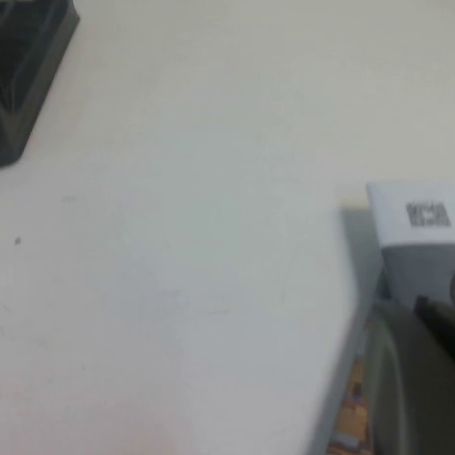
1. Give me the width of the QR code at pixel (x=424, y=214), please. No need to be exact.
20mm.
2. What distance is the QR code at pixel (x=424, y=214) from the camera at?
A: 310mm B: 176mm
A
